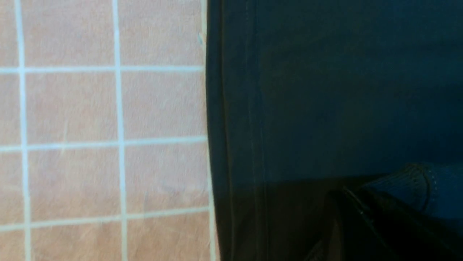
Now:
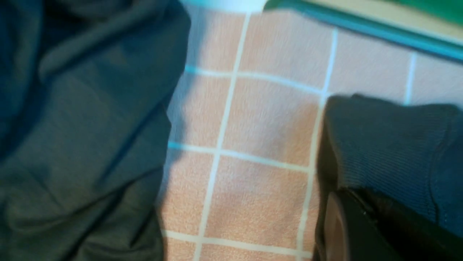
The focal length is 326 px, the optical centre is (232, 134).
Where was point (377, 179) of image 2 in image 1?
moved
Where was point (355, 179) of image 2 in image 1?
moved
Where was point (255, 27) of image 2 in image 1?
out of view
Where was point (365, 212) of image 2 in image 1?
on the gripper
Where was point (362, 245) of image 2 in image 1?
on the gripper
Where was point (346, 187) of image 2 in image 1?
on the gripper
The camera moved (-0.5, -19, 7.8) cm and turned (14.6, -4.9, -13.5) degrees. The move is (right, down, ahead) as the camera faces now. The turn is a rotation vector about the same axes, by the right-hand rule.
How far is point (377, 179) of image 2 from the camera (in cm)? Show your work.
Match in image 1: it moved, so can't triangulate
Depth: about 12.2 cm
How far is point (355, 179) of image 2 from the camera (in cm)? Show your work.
Match in image 1: it moved, so can't triangulate
Depth: about 12.0 cm
